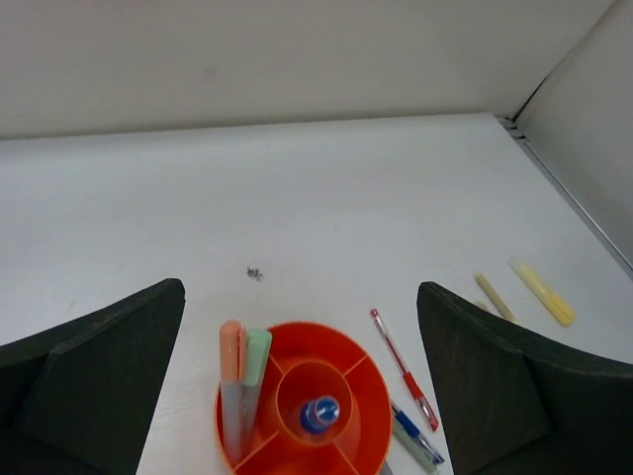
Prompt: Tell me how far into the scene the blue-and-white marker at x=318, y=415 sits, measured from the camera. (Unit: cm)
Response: 25.5 cm

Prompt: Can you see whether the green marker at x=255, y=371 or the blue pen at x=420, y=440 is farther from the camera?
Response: The blue pen

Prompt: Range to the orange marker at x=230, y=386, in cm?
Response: 29.4 cm

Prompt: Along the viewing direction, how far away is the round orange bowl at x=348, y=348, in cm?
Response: 35.5 cm

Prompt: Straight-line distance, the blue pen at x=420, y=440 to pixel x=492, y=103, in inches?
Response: 27.7 in

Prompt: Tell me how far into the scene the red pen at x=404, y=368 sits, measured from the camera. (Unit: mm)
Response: 450 mm

